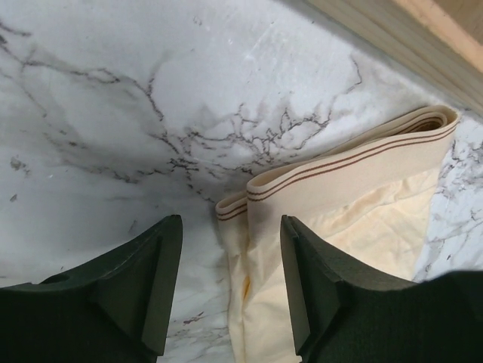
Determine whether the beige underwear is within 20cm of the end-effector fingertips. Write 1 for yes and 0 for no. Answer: 1
